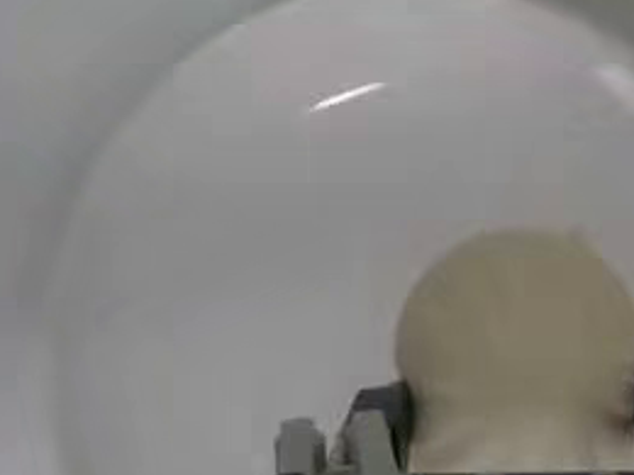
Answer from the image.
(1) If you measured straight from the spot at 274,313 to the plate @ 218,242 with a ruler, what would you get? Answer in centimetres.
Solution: About 3.9 centimetres apart.
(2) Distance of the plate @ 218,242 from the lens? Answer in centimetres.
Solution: Depth: 35.7 centimetres.
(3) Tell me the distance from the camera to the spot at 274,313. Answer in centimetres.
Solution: Looks like 36.1 centimetres.
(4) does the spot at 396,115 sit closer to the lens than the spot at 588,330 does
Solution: Nope.
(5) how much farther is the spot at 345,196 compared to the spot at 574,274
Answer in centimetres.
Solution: Around 13.6 centimetres deeper.
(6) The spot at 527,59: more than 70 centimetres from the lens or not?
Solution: Nope.
